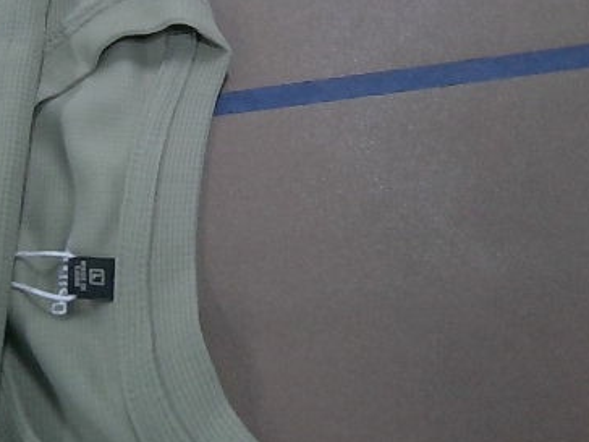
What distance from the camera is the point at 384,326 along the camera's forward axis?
23.2cm

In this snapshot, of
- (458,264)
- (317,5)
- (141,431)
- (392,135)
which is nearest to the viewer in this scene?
(141,431)

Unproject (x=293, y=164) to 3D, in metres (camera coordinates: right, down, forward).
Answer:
(0.000, -0.019, 0.256)

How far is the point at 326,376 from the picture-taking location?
0.225m

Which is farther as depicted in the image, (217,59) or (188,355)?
(217,59)

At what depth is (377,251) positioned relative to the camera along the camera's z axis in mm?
242

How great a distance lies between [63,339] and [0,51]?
12.1cm

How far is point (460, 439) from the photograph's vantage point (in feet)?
0.715

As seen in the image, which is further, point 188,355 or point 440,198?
point 440,198

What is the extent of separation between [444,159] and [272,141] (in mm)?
58

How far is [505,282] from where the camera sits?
0.238 meters

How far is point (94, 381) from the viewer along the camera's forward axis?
0.218m

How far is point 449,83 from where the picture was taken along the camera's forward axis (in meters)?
0.271

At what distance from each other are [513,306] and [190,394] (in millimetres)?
100

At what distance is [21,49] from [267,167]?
0.109 meters

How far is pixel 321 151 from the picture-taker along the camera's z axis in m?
0.258

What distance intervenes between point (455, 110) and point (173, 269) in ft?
0.368

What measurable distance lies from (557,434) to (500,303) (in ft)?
0.128

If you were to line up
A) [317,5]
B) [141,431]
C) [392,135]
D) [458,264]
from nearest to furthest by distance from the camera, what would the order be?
[141,431], [458,264], [392,135], [317,5]

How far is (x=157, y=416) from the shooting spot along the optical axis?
212 millimetres

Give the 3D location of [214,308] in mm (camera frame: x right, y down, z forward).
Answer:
(-25, 27, 233)

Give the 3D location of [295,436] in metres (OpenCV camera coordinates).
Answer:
(0.000, 0.061, 0.217)

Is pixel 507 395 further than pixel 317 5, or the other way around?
pixel 317 5
